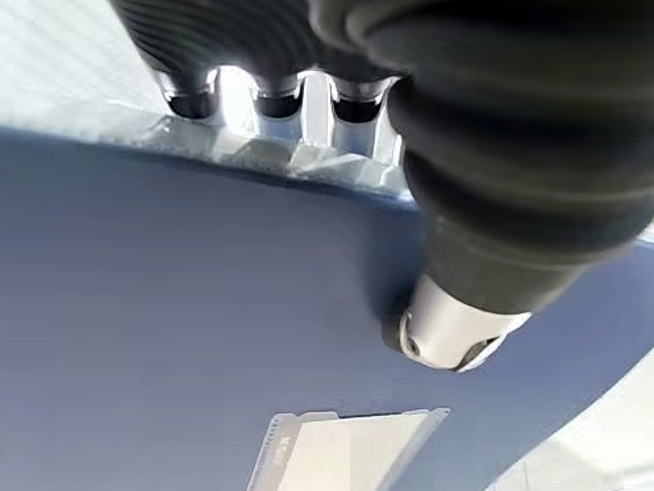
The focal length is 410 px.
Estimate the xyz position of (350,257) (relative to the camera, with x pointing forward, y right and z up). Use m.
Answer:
(0.108, 0.006, -0.003)

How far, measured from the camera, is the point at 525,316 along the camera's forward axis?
0.092 metres

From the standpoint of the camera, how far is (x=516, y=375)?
0.165m

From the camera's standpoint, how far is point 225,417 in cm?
13.1

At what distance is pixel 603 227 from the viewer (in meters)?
0.062

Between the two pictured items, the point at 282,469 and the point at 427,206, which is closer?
the point at 427,206

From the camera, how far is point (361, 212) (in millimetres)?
101

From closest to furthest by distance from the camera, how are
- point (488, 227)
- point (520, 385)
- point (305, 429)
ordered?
point (488, 227) → point (305, 429) → point (520, 385)

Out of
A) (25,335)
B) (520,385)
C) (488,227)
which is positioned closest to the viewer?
(488,227)

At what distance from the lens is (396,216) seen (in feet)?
0.343

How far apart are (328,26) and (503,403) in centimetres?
17.0

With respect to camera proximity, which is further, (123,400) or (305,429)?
(305,429)

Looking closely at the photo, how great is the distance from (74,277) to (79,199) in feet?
0.063

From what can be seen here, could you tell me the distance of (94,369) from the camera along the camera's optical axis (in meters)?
0.101

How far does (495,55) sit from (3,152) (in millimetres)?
77

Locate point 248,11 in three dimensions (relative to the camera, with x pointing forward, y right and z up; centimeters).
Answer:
(7.6, -1.4, 3.9)

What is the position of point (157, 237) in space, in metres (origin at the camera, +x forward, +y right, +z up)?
(0.088, -0.036, 0.002)

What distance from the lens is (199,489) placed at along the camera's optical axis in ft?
0.504

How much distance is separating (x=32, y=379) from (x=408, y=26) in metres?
0.111

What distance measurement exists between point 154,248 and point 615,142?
3.20 inches

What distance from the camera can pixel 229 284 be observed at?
0.100m

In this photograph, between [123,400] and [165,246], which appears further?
[123,400]

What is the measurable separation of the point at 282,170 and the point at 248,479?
0.441 feet
